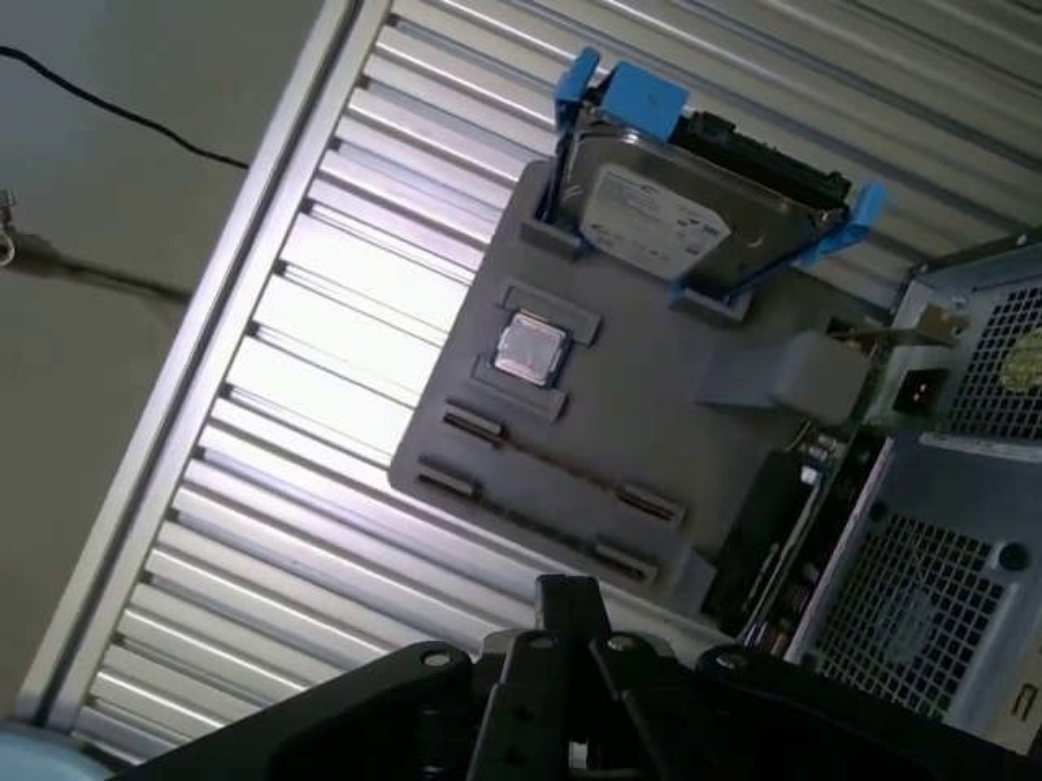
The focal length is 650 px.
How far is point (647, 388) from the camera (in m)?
0.367
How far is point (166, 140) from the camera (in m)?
1.123
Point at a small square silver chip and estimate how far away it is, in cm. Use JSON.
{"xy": [529, 349], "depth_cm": 35.5}
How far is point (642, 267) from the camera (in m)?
0.353
